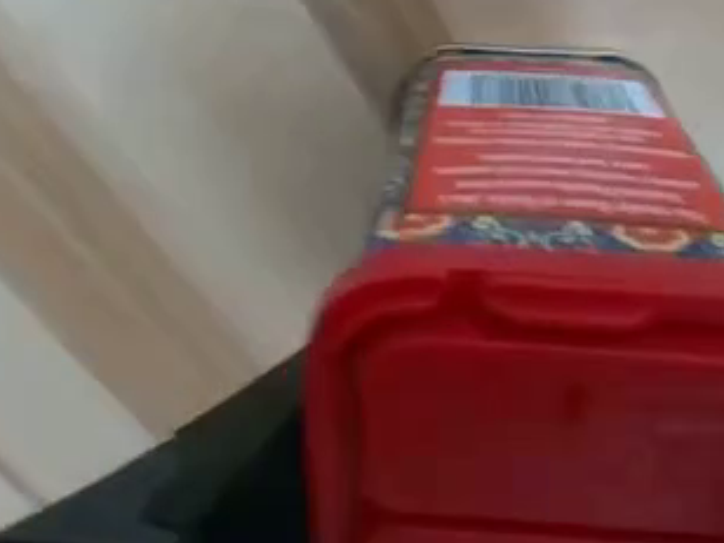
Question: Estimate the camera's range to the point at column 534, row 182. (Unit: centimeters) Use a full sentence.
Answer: The point at column 534, row 182 lies at roughly 8.0 cm from the camera.

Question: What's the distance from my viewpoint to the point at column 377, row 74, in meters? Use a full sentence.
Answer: The estimated depth of the point at column 377, row 74 from the camera is 0.145 m.

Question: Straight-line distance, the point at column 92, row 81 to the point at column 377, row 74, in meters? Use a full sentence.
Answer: The Euclidean distance from the point at column 92, row 81 to the point at column 377, row 74 measures 0.057 m.

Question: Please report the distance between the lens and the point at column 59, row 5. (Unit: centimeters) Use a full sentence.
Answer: Along the camera's viewing axis, the point at column 59, row 5 is 15.0 cm out.

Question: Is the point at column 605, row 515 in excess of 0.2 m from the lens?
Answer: no

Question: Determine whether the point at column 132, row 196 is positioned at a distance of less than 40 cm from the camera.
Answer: yes

